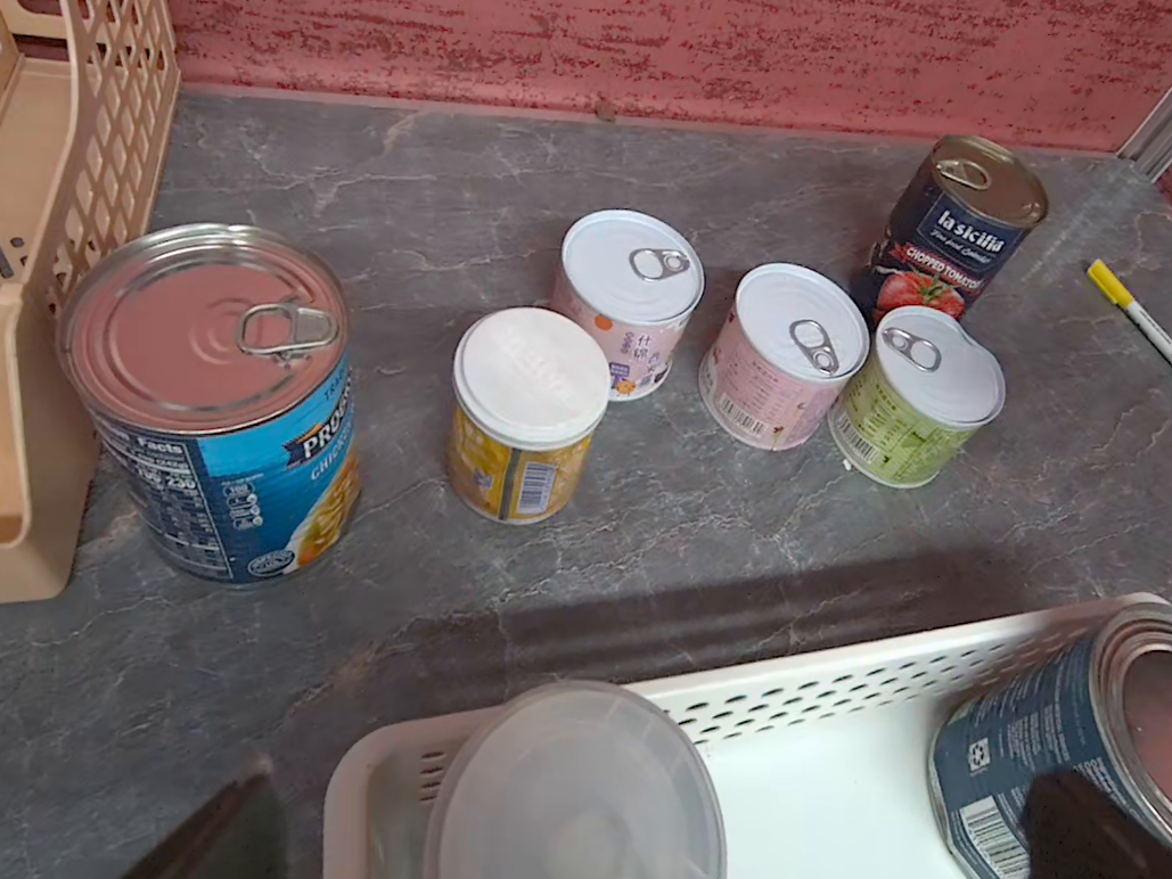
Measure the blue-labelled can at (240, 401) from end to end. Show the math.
Physical size ≈ 13.0 cm
Opposite edges: (155, 233), (319, 556)
Size in the image = √((319 − 155)² + (556 − 233)²) = 362 px
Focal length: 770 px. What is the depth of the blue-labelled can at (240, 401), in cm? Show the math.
Distance from the camera = focal length × physical size ÷ size in the image = 770 × 13.0 ÷ 362 = 27.7 cm
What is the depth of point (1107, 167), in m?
0.72
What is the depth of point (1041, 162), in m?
0.70
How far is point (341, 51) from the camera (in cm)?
51.7
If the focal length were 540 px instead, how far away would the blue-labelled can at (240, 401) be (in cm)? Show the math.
Distance from the camera = focal length × physical size ÷ size in the image = 540 × 13.0 ÷ 362 = 19.4 cm
